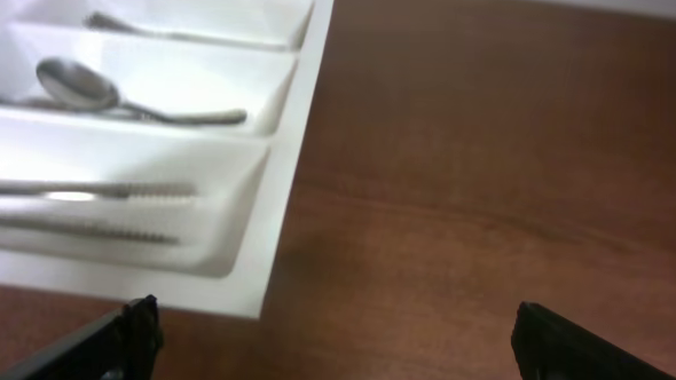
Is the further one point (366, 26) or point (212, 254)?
point (366, 26)

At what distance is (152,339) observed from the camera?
9.3 cm

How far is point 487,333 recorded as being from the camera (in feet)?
0.737

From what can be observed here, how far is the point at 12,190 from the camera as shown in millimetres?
262

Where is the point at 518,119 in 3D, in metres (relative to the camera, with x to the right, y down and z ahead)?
(0.172, -0.067, 0.355)

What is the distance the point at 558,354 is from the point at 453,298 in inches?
6.54

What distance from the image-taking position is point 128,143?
0.246m

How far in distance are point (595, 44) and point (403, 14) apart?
0.788ft

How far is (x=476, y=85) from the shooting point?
15.23 inches

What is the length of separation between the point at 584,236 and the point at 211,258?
0.265 meters

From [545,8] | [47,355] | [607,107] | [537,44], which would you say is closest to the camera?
[47,355]

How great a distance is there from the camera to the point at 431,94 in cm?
37.2

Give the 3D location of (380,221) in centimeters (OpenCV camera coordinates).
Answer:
(3.1, 2.3, 27.1)

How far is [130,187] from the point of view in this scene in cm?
26.0

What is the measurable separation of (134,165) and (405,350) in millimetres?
217

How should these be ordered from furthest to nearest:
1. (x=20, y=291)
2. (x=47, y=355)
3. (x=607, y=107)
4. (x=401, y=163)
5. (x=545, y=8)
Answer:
(x=545, y=8), (x=607, y=107), (x=401, y=163), (x=20, y=291), (x=47, y=355)

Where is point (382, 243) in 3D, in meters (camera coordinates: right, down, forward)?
(0.031, 0.037, 0.260)

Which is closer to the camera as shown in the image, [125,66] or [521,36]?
[125,66]

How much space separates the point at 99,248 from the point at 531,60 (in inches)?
18.18

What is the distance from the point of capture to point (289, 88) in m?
0.294

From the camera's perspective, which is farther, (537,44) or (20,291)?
(537,44)

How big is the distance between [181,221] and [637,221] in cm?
33.8

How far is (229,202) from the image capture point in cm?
26.1
